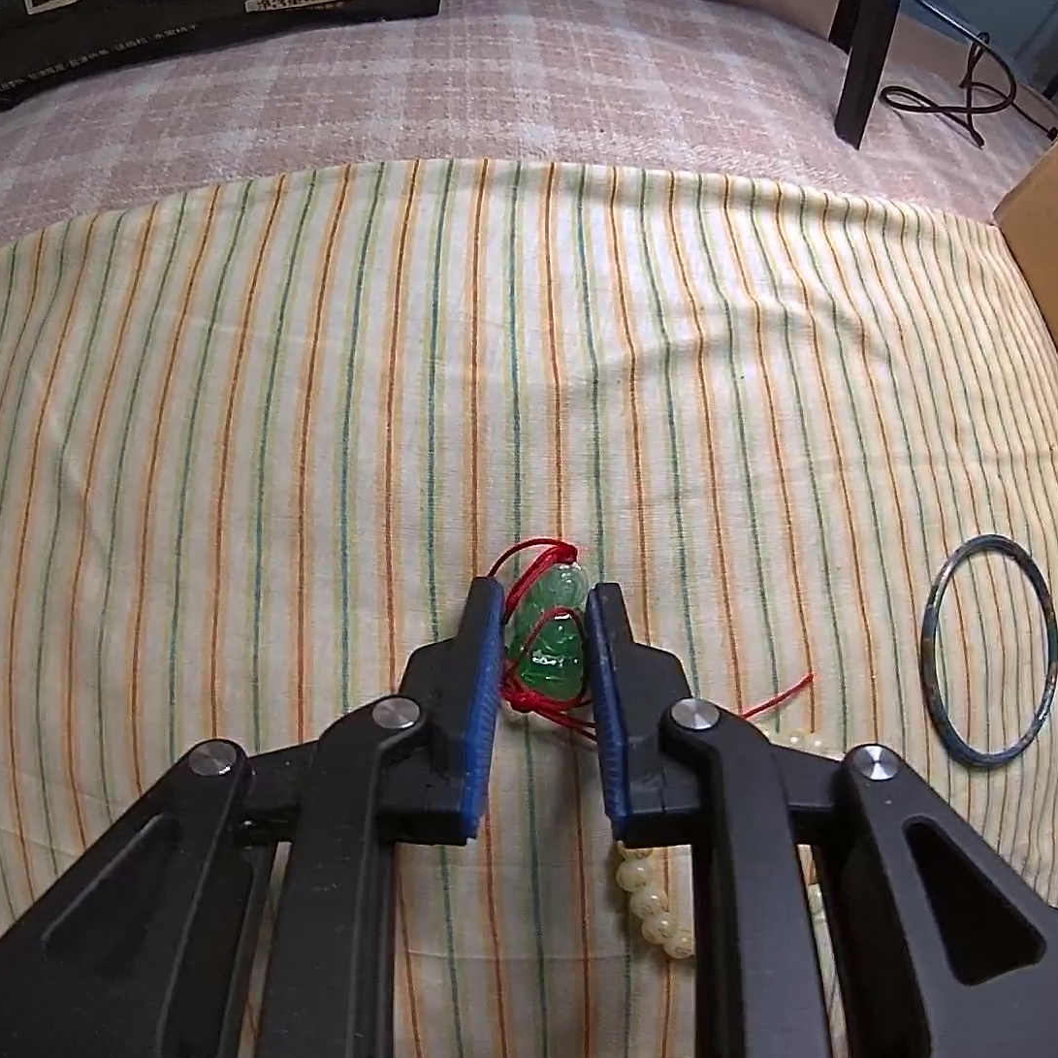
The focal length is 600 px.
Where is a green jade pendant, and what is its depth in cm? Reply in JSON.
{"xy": [549, 669], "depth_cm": 11.1}
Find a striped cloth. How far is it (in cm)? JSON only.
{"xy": [108, 490], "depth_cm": 10.9}
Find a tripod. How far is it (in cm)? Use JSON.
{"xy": [867, 44], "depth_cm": 19.1}
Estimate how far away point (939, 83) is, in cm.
27.5
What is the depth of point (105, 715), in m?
0.091
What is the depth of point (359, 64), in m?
0.175
